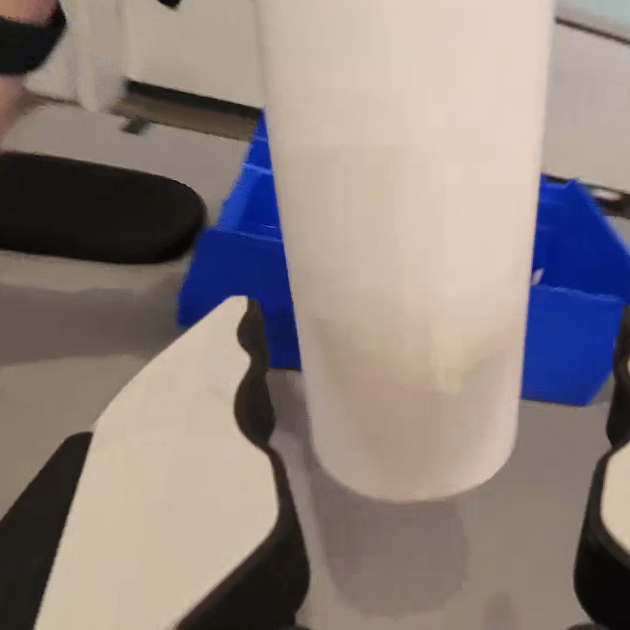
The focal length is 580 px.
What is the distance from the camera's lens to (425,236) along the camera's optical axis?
0.437 ft

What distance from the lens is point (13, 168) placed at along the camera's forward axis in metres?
0.53

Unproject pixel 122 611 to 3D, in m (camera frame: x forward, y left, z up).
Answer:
(0.069, 0.019, -0.033)

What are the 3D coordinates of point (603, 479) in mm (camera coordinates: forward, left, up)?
(71, -40, -23)

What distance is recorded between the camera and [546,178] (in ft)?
9.50

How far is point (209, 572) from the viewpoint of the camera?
71 mm

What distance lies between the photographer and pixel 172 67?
2.78 metres

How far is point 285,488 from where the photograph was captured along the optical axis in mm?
81

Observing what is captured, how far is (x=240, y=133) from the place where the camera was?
2678 millimetres

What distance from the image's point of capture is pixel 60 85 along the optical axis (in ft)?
8.79

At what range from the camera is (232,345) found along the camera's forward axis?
11.3 centimetres
